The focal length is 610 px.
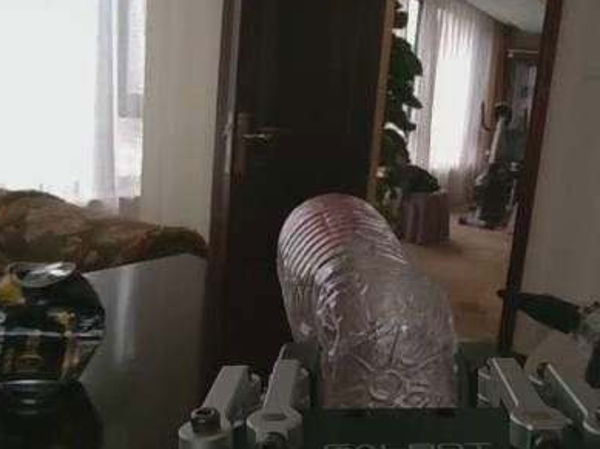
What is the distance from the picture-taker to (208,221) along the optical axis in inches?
95.27

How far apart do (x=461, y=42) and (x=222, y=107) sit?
3293 millimetres

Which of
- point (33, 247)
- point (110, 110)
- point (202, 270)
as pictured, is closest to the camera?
point (202, 270)

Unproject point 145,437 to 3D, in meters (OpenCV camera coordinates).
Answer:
(-0.113, 0.157, 0.461)

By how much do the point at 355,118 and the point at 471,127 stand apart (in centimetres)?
274.7

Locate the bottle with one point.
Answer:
(363,324)

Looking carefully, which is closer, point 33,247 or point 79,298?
point 79,298

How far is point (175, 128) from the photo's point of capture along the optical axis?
2469 mm

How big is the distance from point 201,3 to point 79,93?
870mm

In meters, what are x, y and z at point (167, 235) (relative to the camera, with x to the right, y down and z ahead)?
(-0.303, 0.023, 1.431)

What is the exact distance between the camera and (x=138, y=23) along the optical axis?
3.04 meters

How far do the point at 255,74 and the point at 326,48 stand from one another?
393mm

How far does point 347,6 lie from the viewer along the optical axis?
100.22 inches

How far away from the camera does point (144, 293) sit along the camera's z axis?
2.554ft

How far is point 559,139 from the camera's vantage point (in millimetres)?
2173

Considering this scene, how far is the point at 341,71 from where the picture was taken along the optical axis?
2598 mm

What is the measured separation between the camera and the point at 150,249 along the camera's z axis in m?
1.37

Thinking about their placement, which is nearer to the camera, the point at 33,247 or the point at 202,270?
the point at 202,270
